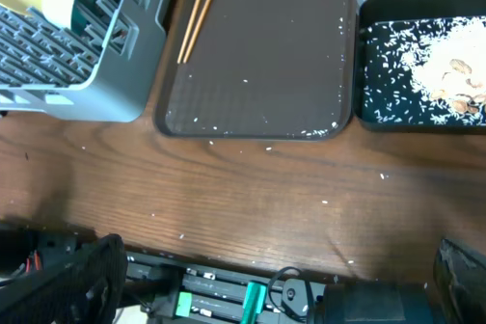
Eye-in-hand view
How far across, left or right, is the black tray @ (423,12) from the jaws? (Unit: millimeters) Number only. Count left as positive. -194
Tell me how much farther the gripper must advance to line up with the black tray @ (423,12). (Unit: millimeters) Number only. 380
